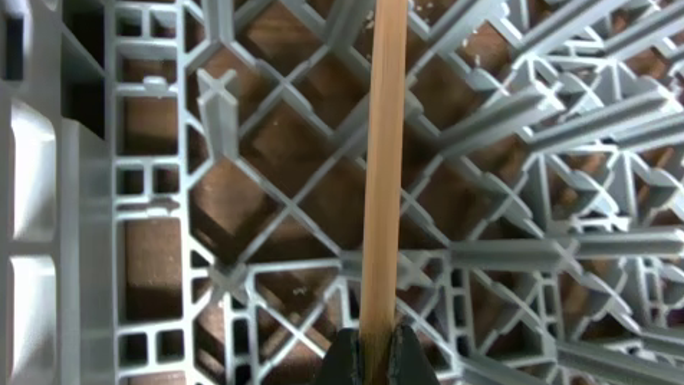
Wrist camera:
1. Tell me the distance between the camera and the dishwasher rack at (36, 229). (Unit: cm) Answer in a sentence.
The distance from the camera to the dishwasher rack at (36, 229) is 13.5 cm.
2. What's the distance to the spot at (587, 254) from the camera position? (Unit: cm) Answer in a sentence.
The photo places the spot at (587, 254) at a depth of 20.2 cm.
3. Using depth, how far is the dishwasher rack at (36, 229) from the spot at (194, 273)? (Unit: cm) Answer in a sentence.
The spot at (194, 273) lies at a distance from the dishwasher rack at (36, 229) of about 6.9 cm.
